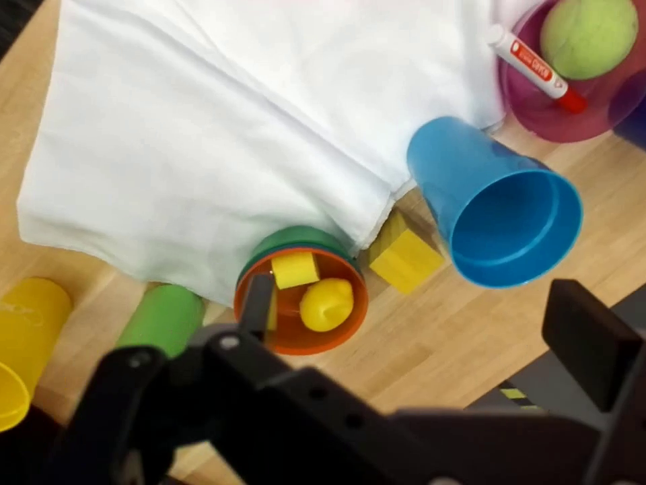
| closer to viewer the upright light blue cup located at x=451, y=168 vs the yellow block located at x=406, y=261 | The upright light blue cup |
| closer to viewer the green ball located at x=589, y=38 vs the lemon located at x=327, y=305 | The green ball |
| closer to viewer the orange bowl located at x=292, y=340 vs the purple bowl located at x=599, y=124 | The purple bowl |
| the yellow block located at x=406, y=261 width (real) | 0.060 m |
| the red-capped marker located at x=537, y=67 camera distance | 0.365 m |
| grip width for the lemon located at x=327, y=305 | 0.050 m |
